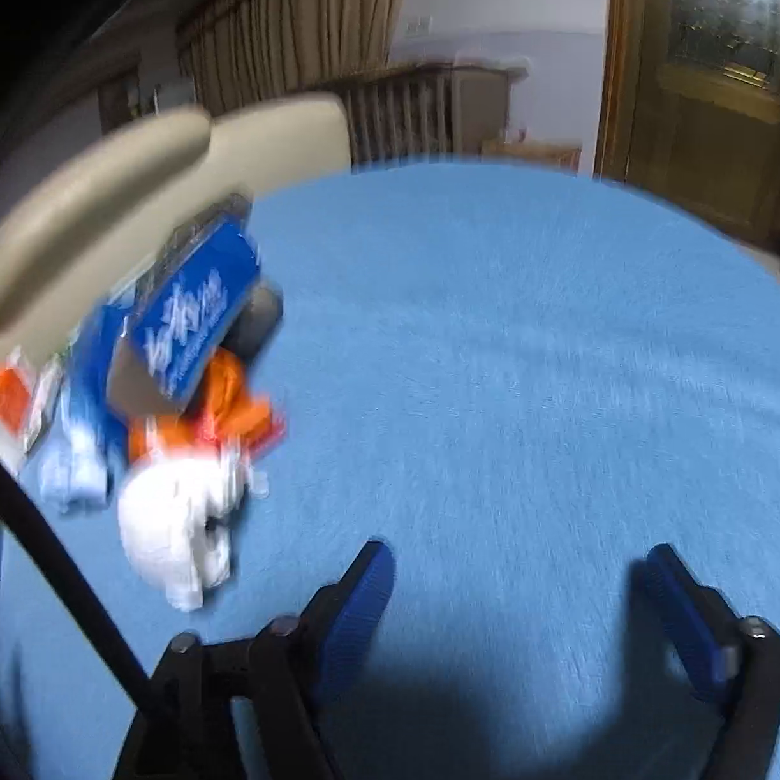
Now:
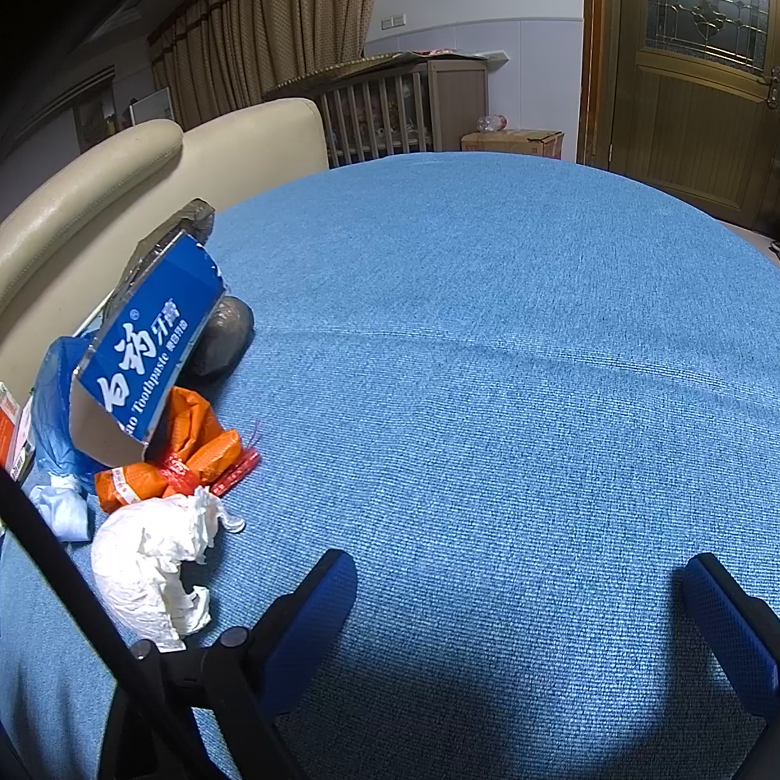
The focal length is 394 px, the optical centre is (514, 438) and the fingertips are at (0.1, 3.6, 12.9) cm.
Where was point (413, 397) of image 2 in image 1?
[432, 385]
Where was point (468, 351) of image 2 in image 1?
[484, 345]
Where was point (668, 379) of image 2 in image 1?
[666, 380]
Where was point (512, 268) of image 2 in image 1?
[526, 269]
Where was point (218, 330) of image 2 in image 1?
[251, 316]
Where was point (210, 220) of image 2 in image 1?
[248, 210]
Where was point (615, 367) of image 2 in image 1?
[618, 365]
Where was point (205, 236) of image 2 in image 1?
[243, 224]
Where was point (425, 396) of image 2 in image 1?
[443, 384]
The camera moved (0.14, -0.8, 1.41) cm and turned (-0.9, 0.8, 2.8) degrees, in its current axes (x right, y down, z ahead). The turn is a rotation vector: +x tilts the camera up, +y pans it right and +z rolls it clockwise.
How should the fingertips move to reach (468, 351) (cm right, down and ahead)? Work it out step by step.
Same point in image 1: (484, 345)
Lens distortion: small
Corrected for the turn = (484, 345) rotated by (0.9, -0.8, -2.8) degrees = (474, 340)
Shift in y = 340 − 351 = -11 px
Pixels from centre = 340 − 438 = -98 px
Depth = (focal length × move down − pixels from centre × move ahead) ÷ shift = (394 × (-0.8) − (-98) × 1.41) ÷ (-11) = (-315.2 − (-138.18)) ÷ (-11) = -177.02 ÷ (-11) = 16.1 cm
Right of the camera = (x − centre x) × depth ÷ focal length = (468 − 514) × 16.1 ÷ 394 = -1.9 cm
Down from the camera = (y − centre y) × depth ÷ focal length = (351 − 438) × 16.1 ÷ 394 = -3.6 cm
From the fingertips = (right, down, depth) − fingertips = (-1.9, -3.6, 16.1) − (0.1, 3.6, 12.9) = (-2.0, -7.2, 3.2) cm
Between the fingers? no
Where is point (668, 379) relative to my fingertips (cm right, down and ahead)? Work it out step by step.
Same point in image 1: (666, 380)
Lens distortion: too large to triangulate
Estimated depth ≈ 16.0 cm
Right of the camera ≈ 6.7 cm
Down from the camera ≈ -2.6 cm
From the fingertips = (right, down, depth) − fingertips = (6.7, -2.6, 16.0) − (0.1, 3.6, 12.9) = (6.6, -6.2, 3.1) cm
Between the fingers? no
